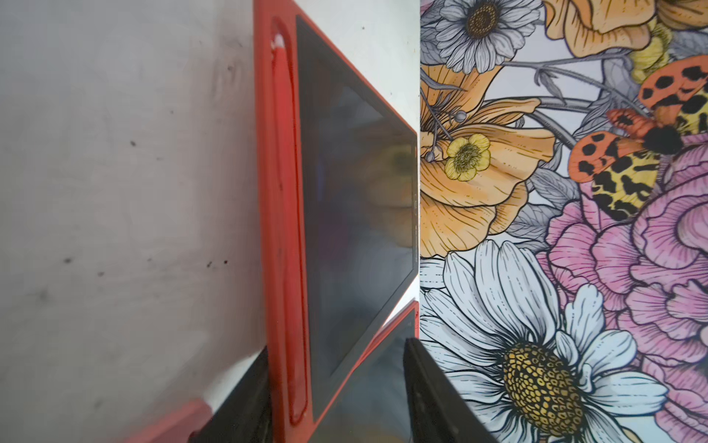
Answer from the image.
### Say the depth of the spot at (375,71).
about 19.5cm

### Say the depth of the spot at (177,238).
about 8.0cm

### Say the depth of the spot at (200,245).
about 8.6cm

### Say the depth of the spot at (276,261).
about 7.7cm

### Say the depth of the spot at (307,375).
about 9.4cm

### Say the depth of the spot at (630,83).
about 26.2cm

